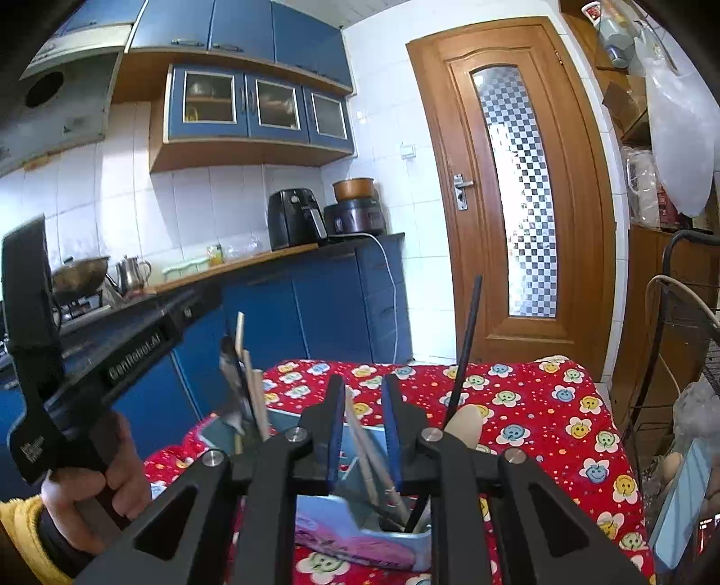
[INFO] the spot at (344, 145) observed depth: 1.39 m
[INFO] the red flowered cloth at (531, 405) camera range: 0.29 m
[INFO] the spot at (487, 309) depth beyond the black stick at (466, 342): 1.16 m
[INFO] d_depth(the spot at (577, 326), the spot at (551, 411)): 0.76 m
